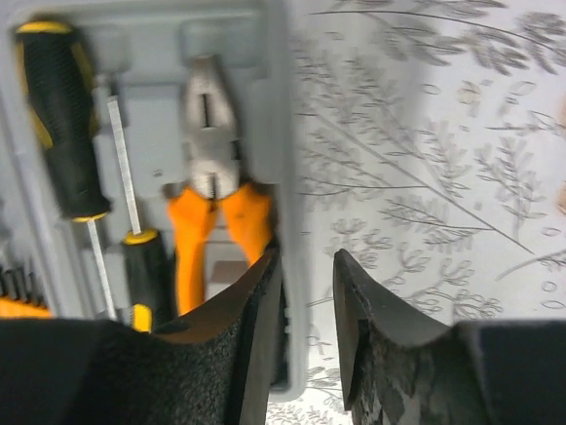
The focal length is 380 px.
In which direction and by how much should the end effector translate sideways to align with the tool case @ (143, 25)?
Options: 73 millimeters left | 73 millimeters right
73 millimeters left

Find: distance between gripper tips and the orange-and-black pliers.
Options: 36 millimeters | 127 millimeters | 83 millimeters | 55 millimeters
55 millimeters

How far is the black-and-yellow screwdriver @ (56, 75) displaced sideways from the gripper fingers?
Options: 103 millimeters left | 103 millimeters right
103 millimeters left

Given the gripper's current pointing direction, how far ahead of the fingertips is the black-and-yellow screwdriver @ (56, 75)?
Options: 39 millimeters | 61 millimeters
61 millimeters

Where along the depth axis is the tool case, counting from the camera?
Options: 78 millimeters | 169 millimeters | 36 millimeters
169 millimeters

